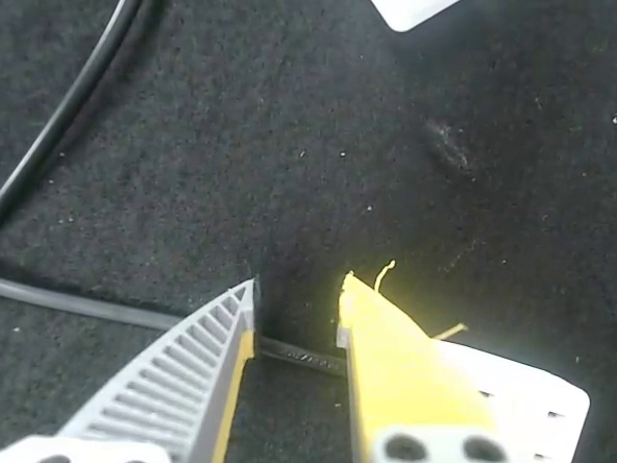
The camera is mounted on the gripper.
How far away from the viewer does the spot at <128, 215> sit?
0.131 metres
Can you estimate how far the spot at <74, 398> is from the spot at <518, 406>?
0.121 metres
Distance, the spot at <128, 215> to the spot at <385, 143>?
0.077 metres
